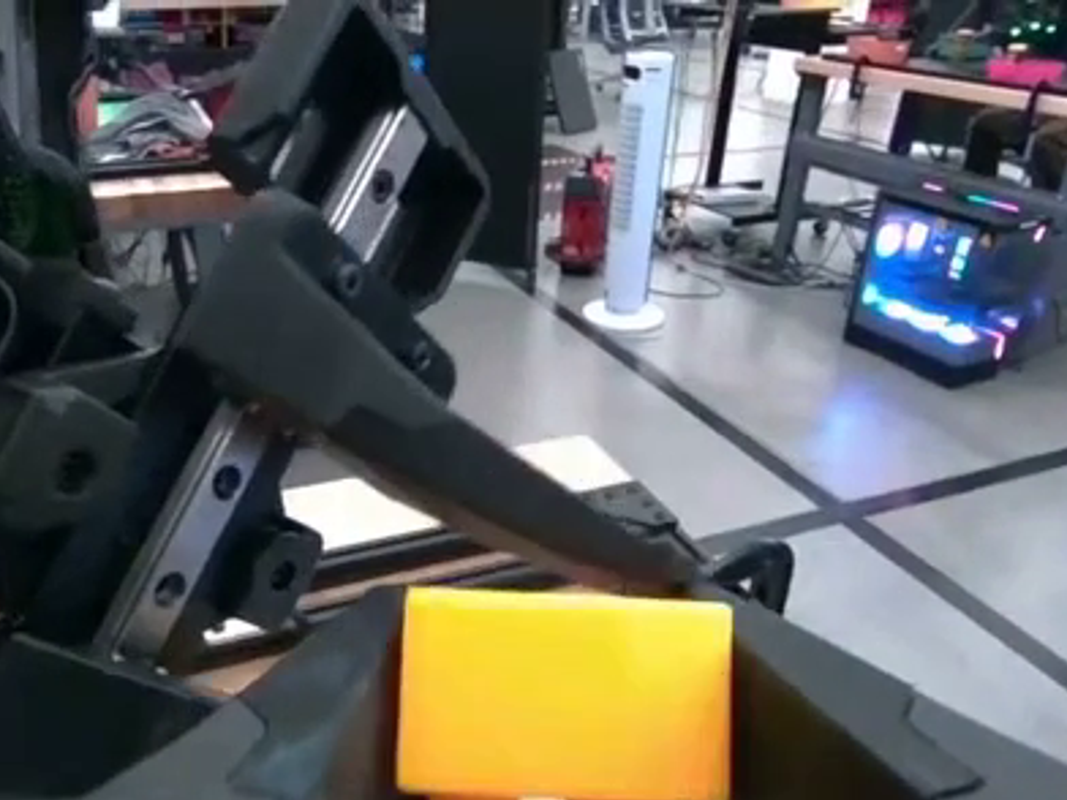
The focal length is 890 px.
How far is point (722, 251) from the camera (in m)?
4.260
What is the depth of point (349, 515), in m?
0.700
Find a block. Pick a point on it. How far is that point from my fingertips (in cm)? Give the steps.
Where the fingertips would meet: pixel (537, 642), depth ≈ 10.9 cm
Block: pixel (567, 700), depth ≈ 8.7 cm
Ahead = object depth - fingertip depth = 8.7 - 10.9 = -2.2 cm
Right of the fingertips ≈ 0.1 cm
Down from the fingertips ≈ 0.2 cm
Total distance = √(ahead² + right² + down²) = √((-2.2)² + 0.1² + 0.2²) = 2.2 cm
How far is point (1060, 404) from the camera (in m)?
2.863
